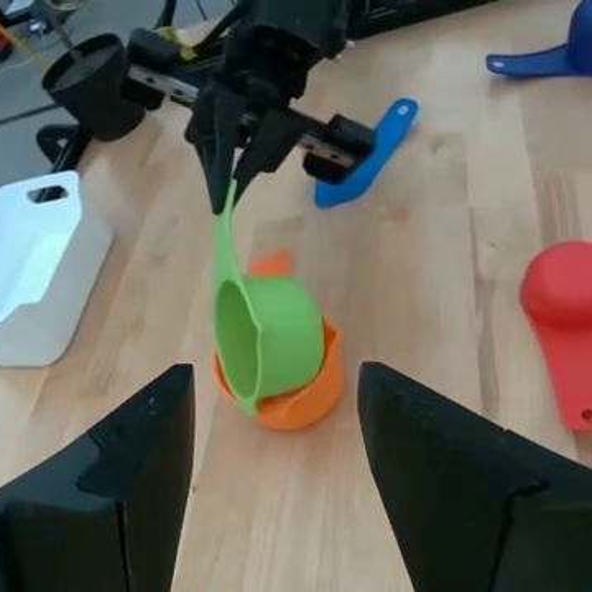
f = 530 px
Which one, up or down in the camera frame, makes the tool point straight at the orange cup at (286, 400)?
[A] up
[B] down
Answer: B
Relative to where the hand is now, is the orange cup at (286, 400) left or right?
[A] right
[B] left
Answer: A
Does the handle at (226, 231) lie on the left-hand or right-hand side of the gripper?
[A] right
[B] left
Answer: B
Would the gripper still be short of the green cup at (265, 336) after advancing 9 centimeters in the direction it points?
[A] Yes
[B] No
Answer: A
